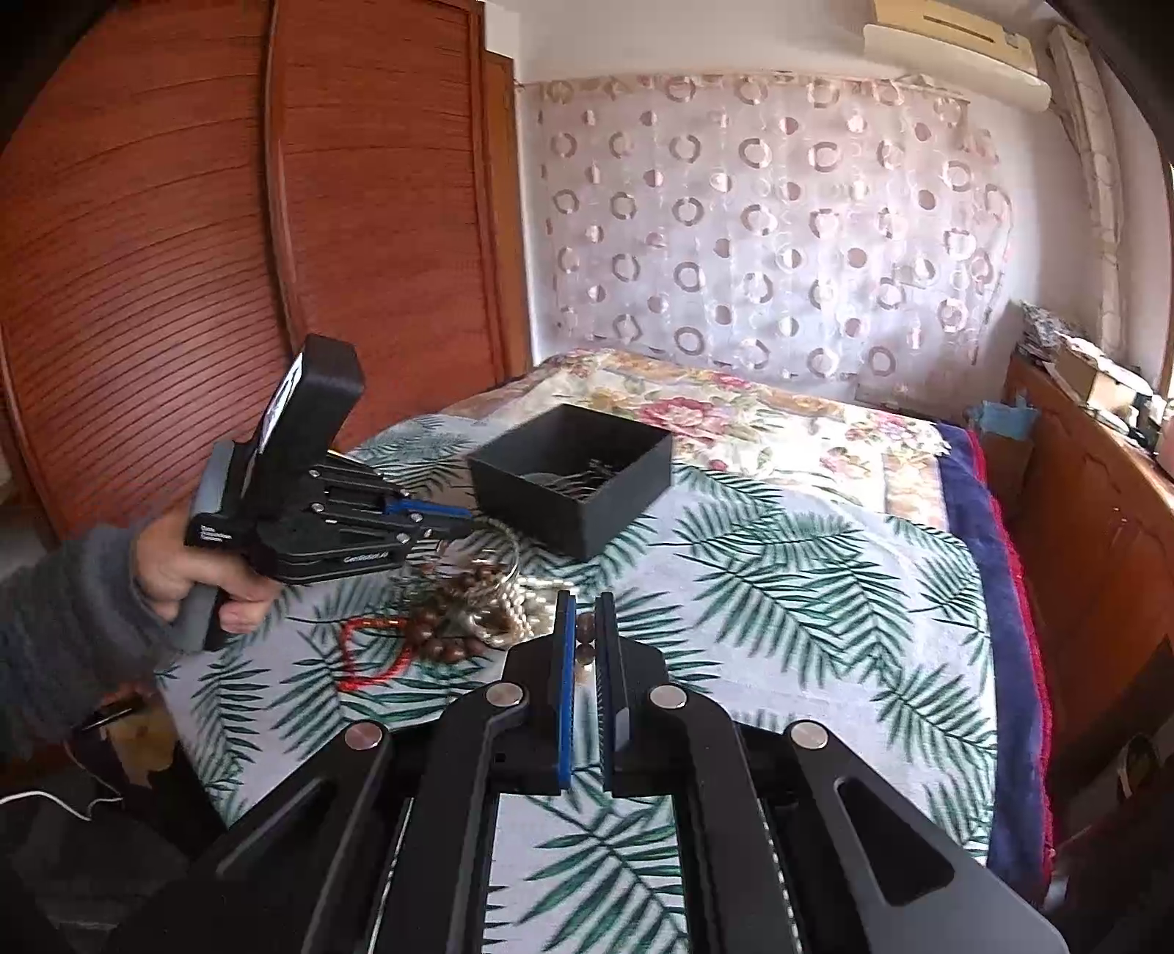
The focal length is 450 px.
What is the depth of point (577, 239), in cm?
205.4
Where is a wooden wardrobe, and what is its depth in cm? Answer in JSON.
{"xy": [258, 197], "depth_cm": 62.7}
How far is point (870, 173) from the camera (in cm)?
123.2
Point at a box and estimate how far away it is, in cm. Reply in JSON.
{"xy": [564, 442], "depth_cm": 44.9}
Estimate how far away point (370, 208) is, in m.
0.87
